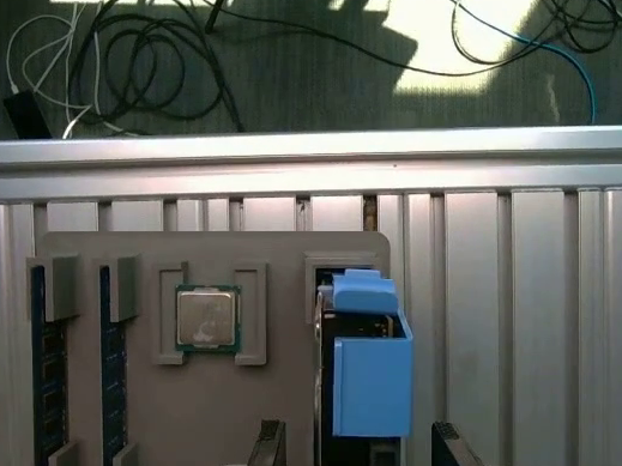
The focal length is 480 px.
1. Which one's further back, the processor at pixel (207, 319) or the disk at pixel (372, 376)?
The processor.
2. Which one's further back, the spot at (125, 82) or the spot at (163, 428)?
The spot at (125, 82).
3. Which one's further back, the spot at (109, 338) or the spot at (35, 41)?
The spot at (35, 41).
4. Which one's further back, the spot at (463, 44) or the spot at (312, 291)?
The spot at (463, 44).
